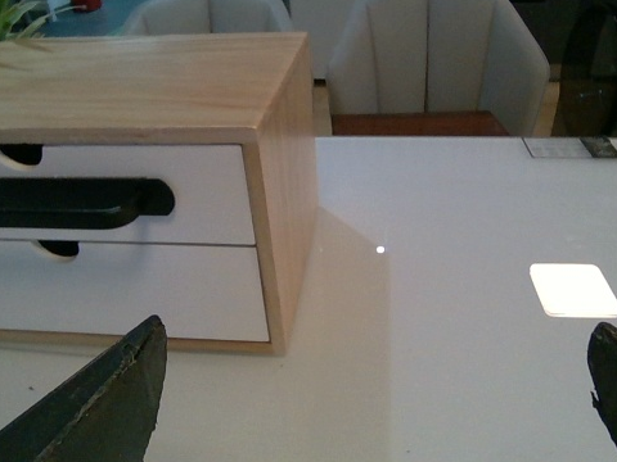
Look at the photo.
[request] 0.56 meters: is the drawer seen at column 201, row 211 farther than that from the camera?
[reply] No.
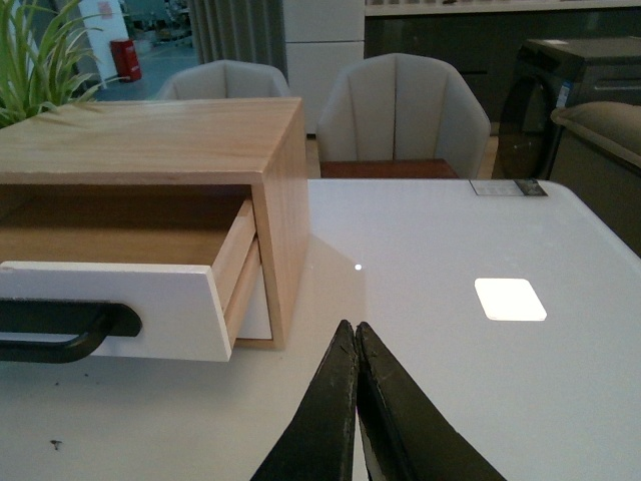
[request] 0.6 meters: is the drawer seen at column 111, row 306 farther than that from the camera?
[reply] No.
